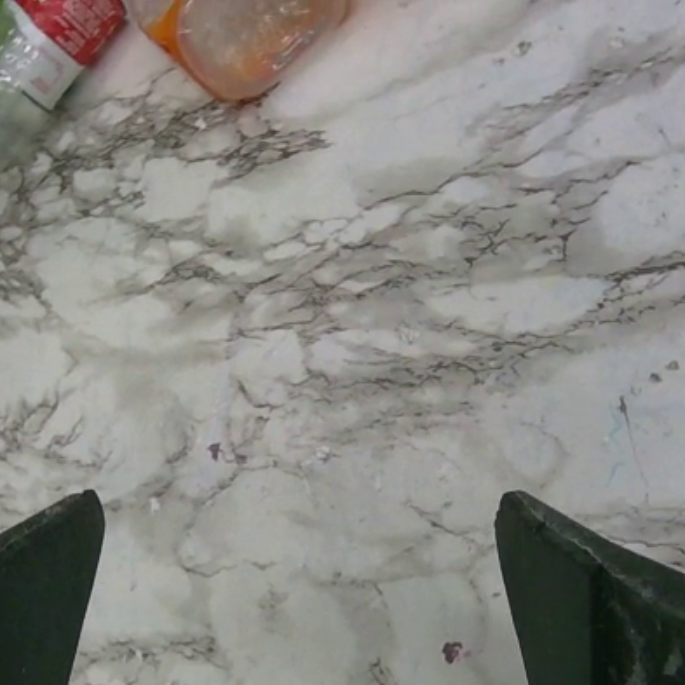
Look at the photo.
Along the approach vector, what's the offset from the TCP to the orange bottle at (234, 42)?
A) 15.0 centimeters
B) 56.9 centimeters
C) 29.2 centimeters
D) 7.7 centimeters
C

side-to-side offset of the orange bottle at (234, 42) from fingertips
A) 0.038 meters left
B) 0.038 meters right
A

